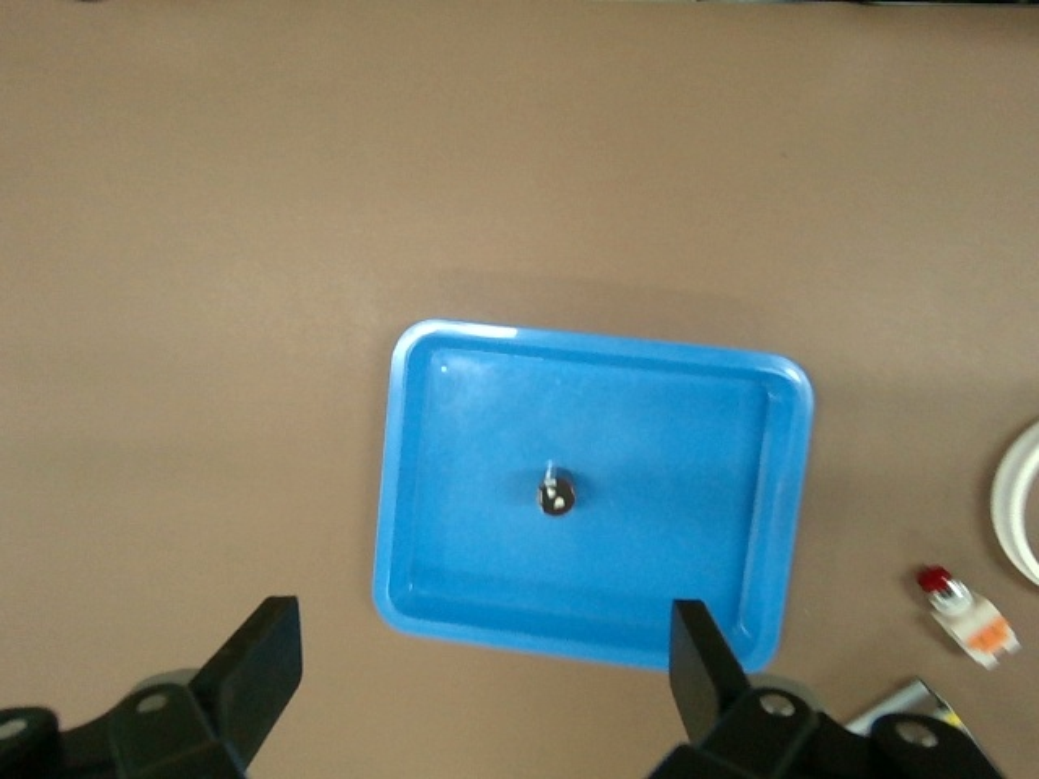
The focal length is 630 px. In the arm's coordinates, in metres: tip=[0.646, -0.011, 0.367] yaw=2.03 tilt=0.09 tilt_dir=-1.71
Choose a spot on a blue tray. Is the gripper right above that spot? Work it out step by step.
Blue tray: at (679, 438)
Where the gripper would land: (545, 451)
Error right in the picture ≈ 0.113 m
Error up in the picture ≈ 0.010 m
Picture right, in the arm's axes = (cos(yaw), sin(yaw)) = (cos(2.03), sin(2.03)) = (-0.443, 0.896)
Picture up, in the arm's axes = (-sin(yaw), cos(yaw)) = (-0.896, -0.443)
Move = error right · picture right + error up · picture up = 0.113 · (-0.443, 0.896) + 0.010 · (-0.896, -0.443) = (-0.059, 0.097) m
New position = tip + move = (0.646, -0.011) + (-0.059, 0.097) = (0.587, 0.086) m
Length of the move = √((-0.059)² + 0.097²) = 0.114 m
Lined up (within 0.02 m)? 0.114 ≥ 0.02, so no
